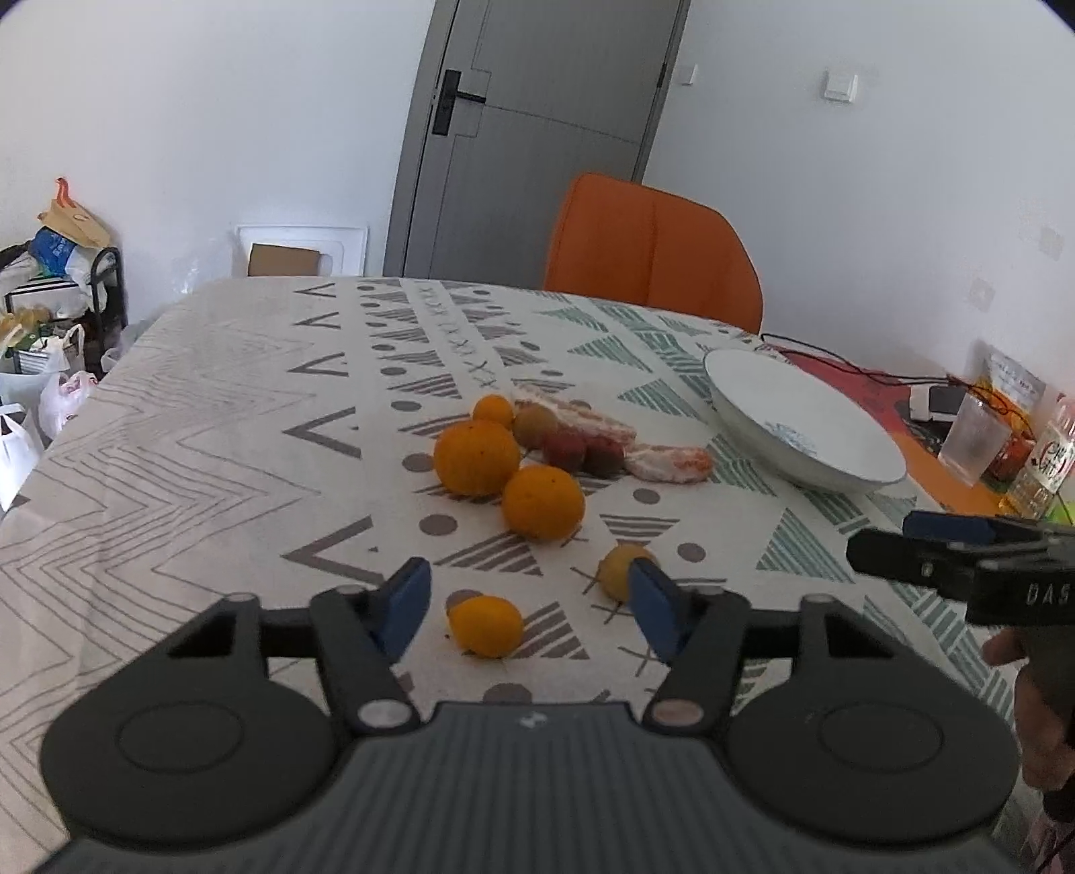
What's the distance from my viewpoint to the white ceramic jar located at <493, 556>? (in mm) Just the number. not in view
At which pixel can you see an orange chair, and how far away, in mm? <652, 249>, 874mm
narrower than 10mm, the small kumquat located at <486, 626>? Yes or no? no
